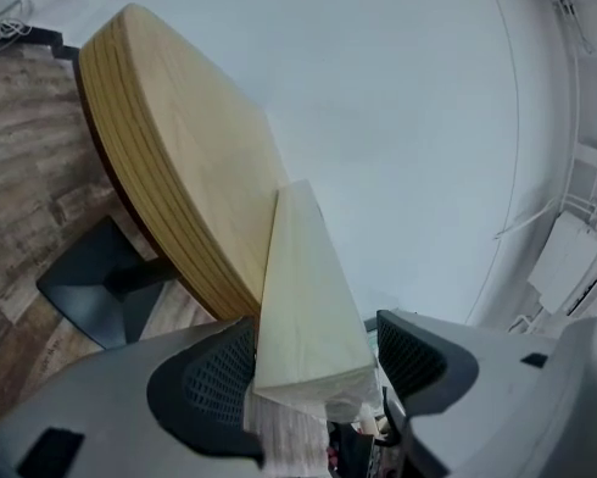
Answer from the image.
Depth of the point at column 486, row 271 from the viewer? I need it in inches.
46.3 in.
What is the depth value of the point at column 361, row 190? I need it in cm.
71.8 cm.
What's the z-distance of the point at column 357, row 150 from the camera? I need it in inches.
24.8 in.
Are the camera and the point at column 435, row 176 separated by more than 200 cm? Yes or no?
No.
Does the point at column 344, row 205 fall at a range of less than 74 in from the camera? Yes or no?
Yes.
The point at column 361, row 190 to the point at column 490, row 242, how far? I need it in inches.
49.5 in.
